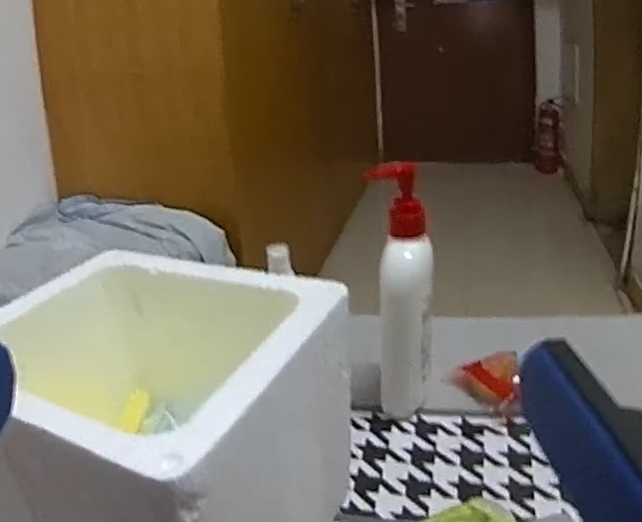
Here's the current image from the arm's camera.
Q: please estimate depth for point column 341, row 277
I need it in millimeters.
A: Approx. 2476mm
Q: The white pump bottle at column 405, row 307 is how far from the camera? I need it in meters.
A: Approx. 0.44m
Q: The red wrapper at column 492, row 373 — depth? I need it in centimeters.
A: Approx. 49cm
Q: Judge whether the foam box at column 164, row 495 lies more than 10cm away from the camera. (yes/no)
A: Yes
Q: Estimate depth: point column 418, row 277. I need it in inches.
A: Approx. 17in
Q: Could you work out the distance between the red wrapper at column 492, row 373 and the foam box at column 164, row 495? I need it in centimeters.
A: Approx. 34cm
